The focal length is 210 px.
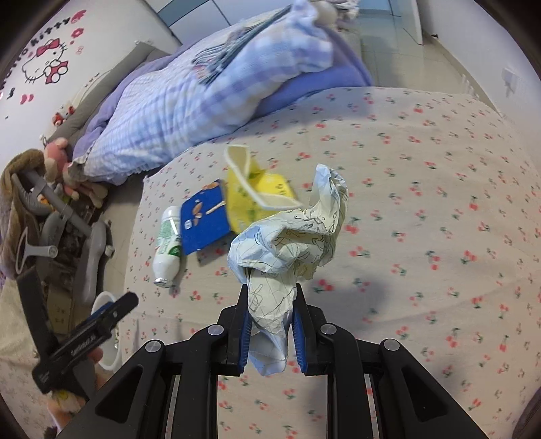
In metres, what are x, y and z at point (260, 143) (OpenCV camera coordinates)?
(-0.017, -0.140, 0.286)

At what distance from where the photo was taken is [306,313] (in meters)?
0.088

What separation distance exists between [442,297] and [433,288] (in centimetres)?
1.3

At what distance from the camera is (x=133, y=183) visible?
3.823 ft

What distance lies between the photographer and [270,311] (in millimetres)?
97

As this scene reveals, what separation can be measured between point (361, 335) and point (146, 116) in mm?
642

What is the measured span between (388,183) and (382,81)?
37.90 inches

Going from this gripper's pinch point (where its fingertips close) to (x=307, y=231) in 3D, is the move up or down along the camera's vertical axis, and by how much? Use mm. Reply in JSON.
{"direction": "up", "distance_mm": 40}

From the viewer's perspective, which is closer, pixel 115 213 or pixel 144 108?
pixel 144 108

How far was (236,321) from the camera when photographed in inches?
3.20

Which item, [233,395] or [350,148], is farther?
[350,148]

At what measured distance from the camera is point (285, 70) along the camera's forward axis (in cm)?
20.4

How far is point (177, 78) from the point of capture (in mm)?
344

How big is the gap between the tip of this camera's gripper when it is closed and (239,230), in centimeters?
10.1

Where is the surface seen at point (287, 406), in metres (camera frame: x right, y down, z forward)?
(0.014, 0.157, 0.148)

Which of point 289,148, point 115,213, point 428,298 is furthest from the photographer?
point 115,213

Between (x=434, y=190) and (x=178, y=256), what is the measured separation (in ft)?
1.028

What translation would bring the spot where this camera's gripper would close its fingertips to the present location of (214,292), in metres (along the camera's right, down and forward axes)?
(-0.067, 0.025, 0.095)

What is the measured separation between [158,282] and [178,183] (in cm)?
18.8

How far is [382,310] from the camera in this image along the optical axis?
0.505 feet

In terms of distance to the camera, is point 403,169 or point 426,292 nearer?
point 426,292

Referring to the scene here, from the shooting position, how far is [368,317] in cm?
15.6

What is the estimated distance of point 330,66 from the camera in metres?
0.196

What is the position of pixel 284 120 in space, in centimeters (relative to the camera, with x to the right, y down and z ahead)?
(1.9, -17.9, 28.1)

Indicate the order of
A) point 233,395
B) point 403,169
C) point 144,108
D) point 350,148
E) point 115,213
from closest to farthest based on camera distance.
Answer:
1. point 233,395
2. point 403,169
3. point 350,148
4. point 144,108
5. point 115,213

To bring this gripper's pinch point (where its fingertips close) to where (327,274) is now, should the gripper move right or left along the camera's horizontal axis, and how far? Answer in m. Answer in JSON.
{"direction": "right", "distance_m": 0.049}

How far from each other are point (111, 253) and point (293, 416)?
125.6 centimetres
